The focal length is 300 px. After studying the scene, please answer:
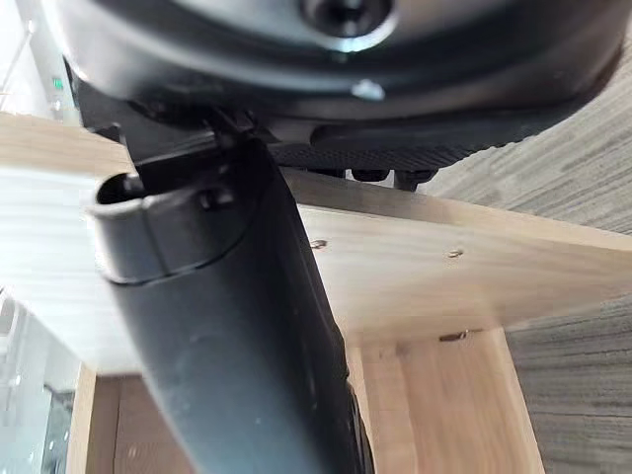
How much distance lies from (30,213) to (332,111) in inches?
3.88

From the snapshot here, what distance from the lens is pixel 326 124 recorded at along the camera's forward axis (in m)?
0.060

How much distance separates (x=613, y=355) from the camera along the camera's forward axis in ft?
1.837

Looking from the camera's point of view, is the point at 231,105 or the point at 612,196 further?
the point at 612,196

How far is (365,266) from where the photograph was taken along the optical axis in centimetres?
17.5

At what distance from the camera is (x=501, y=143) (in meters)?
0.068

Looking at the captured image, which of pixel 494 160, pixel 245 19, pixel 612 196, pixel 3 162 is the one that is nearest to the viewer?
pixel 245 19

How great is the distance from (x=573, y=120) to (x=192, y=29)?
889 mm

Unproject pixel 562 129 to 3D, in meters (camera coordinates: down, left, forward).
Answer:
(-0.258, -0.555, 0.689)

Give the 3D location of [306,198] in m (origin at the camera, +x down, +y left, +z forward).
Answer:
(-0.015, 0.006, 0.106)

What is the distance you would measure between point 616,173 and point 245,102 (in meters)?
0.818

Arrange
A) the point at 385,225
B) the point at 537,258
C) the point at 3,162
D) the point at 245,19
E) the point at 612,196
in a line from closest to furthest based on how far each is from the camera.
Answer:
the point at 245,19, the point at 3,162, the point at 385,225, the point at 537,258, the point at 612,196

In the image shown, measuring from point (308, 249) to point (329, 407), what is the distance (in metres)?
0.035

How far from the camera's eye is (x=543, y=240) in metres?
0.166

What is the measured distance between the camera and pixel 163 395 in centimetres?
5.3

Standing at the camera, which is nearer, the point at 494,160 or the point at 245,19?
the point at 245,19

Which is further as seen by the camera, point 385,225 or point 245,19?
point 385,225

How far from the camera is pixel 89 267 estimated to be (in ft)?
0.416

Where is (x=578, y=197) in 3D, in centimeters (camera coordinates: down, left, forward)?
(-9.6, -55.8, 65.0)

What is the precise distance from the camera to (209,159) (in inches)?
2.04

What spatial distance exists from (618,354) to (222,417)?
783mm

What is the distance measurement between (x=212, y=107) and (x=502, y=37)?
0.048m

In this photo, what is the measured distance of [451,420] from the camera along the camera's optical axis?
53.8 centimetres
